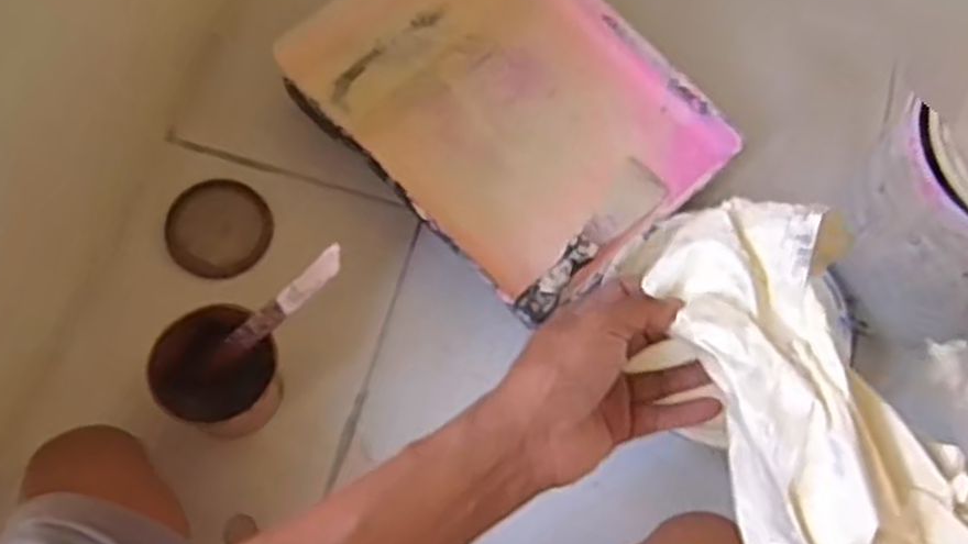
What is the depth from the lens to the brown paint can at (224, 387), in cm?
73.3
